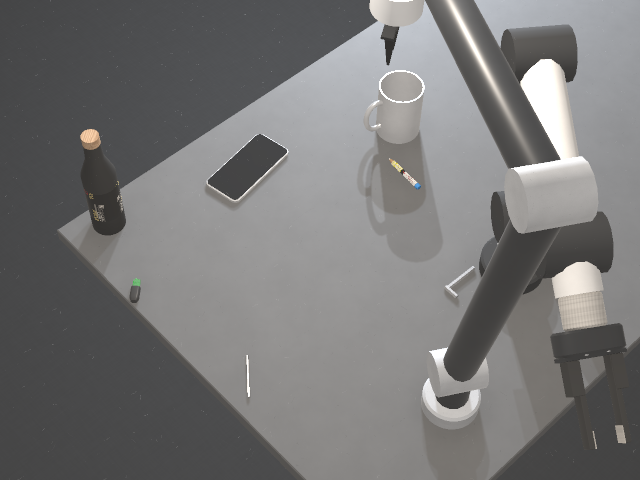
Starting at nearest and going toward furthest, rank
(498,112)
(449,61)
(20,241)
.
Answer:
(498,112) → (449,61) → (20,241)

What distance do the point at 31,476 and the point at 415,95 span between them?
135.6cm

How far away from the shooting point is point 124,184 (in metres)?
3.26

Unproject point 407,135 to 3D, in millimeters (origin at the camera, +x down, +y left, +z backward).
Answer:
(-198, -166, -2118)

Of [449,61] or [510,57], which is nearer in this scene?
[510,57]

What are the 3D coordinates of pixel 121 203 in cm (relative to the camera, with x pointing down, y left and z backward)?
(-6.4, 34.8, -196.3)

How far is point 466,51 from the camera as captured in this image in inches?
52.18

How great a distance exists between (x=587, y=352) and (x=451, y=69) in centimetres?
89.8

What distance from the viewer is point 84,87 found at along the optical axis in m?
3.49

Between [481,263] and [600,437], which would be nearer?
[481,263]

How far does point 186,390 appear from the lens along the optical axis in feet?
9.37

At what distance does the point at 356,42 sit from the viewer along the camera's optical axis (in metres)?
2.30

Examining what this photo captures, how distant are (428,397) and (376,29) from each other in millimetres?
882

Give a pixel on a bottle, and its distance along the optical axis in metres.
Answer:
(101,187), 1.887 metres

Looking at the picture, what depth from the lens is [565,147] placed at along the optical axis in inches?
62.28

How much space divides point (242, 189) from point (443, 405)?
56.9 centimetres

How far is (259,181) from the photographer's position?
81.37 inches

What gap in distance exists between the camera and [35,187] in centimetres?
324.6
